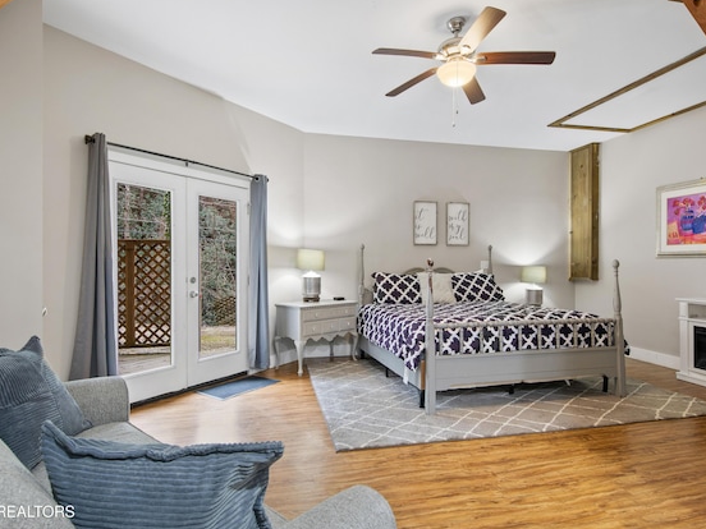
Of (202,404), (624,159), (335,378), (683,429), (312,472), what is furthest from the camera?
(624,159)

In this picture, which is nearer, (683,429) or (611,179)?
(683,429)

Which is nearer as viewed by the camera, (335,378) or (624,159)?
(335,378)

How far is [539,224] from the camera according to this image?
6017 mm

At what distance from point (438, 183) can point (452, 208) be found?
39 centimetres

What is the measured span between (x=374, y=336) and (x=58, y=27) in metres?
3.61

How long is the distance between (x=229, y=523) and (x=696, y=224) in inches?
208

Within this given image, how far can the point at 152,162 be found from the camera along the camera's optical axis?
368 cm

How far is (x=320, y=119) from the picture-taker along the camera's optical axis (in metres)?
4.84

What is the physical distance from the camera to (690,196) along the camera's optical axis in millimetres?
4431

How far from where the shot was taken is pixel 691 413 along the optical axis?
10.5 ft

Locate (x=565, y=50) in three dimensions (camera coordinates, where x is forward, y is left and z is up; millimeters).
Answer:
(3201, -1605, 1612)

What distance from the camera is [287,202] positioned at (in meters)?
5.10

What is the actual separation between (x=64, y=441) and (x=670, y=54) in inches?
168

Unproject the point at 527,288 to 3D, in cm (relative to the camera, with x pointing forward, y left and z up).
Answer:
(586, -240, -33)

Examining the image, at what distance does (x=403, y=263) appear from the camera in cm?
563

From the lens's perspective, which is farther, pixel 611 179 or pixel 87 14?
pixel 611 179

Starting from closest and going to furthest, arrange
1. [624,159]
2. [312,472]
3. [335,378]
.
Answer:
[312,472]
[335,378]
[624,159]

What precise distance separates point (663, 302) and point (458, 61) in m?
3.88

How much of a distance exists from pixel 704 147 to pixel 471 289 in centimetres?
277

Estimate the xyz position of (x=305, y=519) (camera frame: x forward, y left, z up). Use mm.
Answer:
(915, 100, -536)

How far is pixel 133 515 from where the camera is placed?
75 cm

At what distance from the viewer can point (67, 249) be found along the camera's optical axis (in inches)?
123
